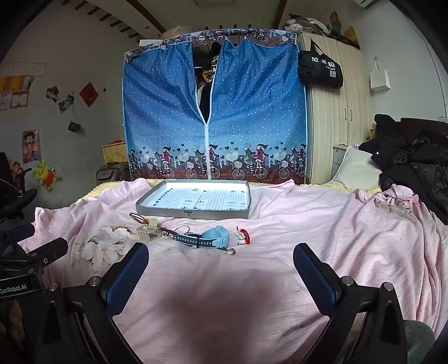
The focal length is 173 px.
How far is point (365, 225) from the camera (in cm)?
30.6
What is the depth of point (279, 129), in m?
1.14
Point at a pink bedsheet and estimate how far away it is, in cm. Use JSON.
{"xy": [280, 224], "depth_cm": 42.1}
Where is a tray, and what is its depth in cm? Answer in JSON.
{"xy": [193, 214], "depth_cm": 46.8}
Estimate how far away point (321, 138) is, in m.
1.18
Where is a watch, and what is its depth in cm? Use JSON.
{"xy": [216, 238], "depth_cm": 34.9}
